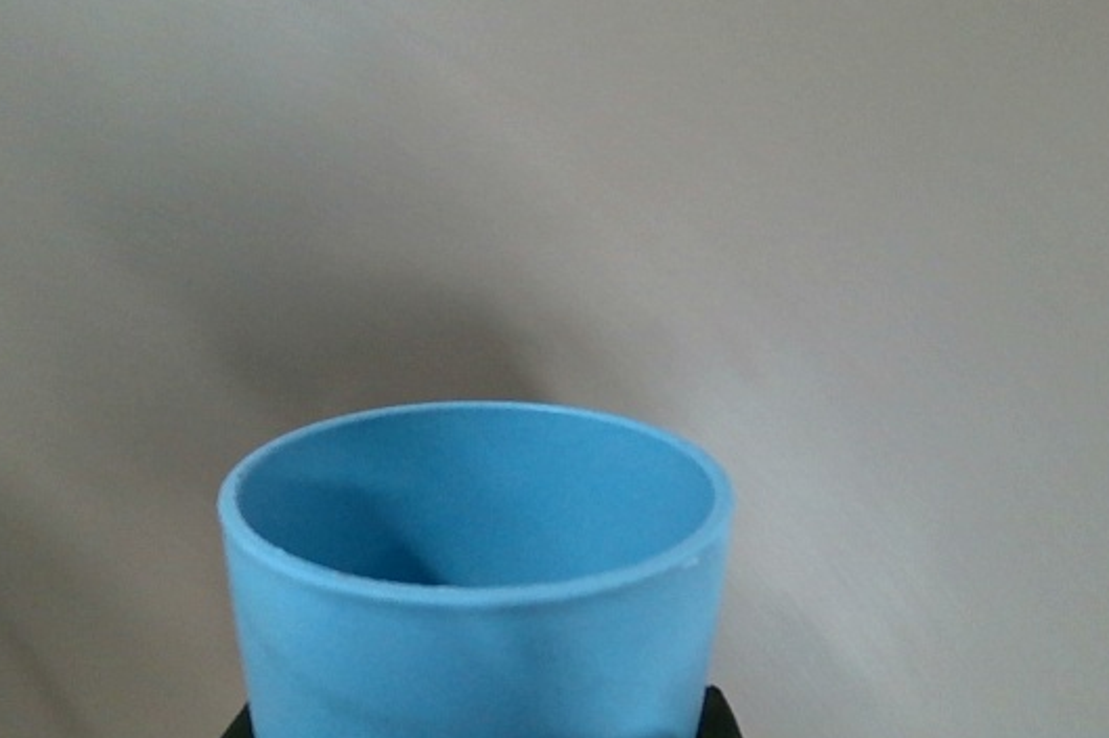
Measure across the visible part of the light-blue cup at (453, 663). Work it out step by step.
Actual size ≈ 6.8 cm
Edges: (244, 663), (707, 663)
Apparent size = 707 - 244 = 463 px
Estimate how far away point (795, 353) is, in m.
0.233
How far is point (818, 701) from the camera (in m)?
0.237
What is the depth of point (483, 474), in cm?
16.3
